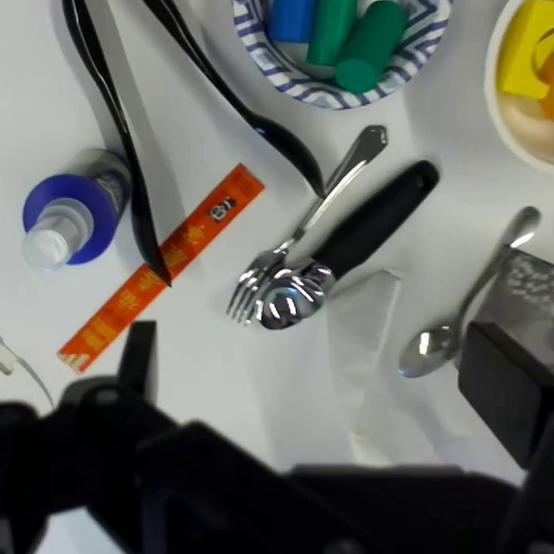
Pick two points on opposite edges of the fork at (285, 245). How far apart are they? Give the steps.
Actual span ≈ 19.2 cm
Endpoints: (232, 318), (376, 125)
Apparent span = sqrt((376 - 232)^2 + (318 - 125)^2) = 241 px
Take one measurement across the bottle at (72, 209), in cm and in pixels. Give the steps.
Actual span ≈ 5.0 cm
Endpoints: (49, 177), (103, 252)
Apparent span = sqrt((103 - 49)^2 + (252 - 177)^2) = 92 px
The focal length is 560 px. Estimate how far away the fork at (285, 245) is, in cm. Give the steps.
Depth = focal length * actual span / apparent span = 560 * 19.2 / 241 = 44.6 cm
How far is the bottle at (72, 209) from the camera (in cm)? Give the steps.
Depth = focal length * actual span / apparent span = 560 * 5.0 / 92 = 30.4 cm
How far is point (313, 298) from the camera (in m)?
0.456
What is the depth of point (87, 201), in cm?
30.9
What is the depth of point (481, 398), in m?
0.149
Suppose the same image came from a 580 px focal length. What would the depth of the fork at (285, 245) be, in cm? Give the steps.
Depth = focal length * actual span / apparent span = 580 * 19.2 / 241 = 46.2 cm
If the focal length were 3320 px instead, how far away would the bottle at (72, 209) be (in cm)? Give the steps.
Depth = focal length * actual span / apparent span = 3320 * 5.0 / 92 = 180.4 cm
